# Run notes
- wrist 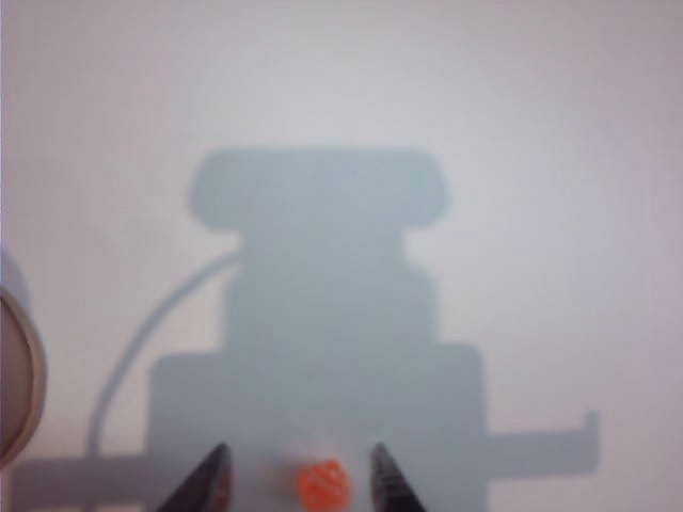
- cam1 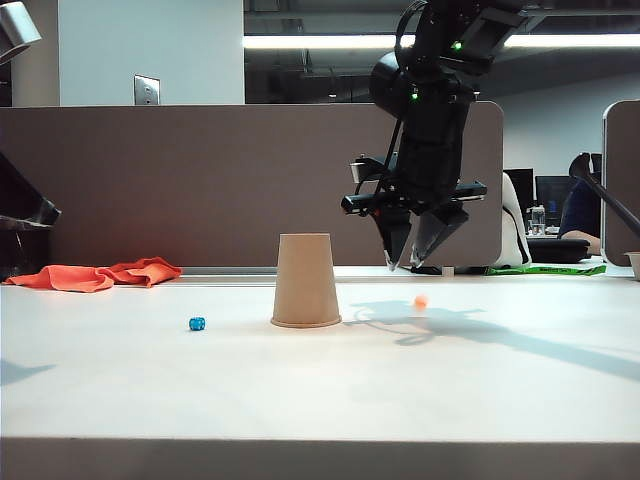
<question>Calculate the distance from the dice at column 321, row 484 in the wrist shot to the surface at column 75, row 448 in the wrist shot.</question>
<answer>approx. 3.0 in</answer>
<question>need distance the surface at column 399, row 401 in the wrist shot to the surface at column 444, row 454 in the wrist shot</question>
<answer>approx. 0.9 in</answer>
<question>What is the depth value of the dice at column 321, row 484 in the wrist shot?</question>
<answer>approx. 6.0 in</answer>
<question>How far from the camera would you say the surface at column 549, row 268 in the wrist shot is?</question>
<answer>approx. 6.8 in</answer>
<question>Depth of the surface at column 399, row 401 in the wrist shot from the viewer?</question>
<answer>approx. 6.4 in</answer>
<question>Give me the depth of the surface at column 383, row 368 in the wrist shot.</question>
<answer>approx. 6.4 in</answer>
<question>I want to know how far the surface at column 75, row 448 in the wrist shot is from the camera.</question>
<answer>approx. 5.9 in</answer>
